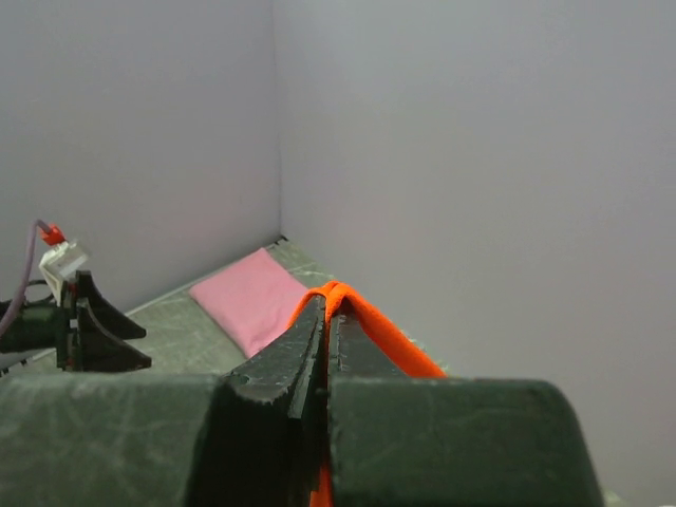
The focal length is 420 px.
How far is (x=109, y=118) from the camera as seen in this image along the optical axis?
71.9 centimetres

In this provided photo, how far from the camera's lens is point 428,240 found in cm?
76.7

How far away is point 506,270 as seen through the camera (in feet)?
2.184

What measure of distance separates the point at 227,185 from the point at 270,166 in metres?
0.123

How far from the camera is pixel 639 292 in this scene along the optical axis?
52.7 centimetres

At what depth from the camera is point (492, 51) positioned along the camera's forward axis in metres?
0.547

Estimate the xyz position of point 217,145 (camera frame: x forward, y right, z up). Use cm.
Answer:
(89.6, -27.9, 23.0)

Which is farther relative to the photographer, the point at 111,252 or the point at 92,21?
the point at 111,252

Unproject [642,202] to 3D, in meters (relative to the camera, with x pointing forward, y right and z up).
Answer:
(0.486, 0.351, 0.058)

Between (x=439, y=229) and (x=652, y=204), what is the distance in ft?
1.053

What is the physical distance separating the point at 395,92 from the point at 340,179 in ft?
0.800

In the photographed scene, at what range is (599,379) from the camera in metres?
0.617

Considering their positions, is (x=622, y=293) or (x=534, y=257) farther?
(x=534, y=257)

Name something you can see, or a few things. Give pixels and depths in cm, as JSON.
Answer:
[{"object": "orange cloth", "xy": [370, 317], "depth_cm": 13.6}]

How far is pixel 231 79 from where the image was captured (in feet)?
2.774

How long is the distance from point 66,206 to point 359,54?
1.934ft

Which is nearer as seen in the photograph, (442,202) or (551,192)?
(551,192)

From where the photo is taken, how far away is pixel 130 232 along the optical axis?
85.5 cm
